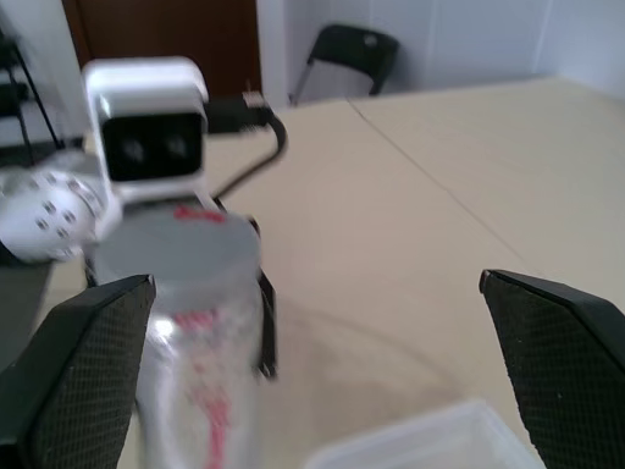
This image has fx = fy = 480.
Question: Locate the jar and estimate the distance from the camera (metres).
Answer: x=200, y=408, 0.148m

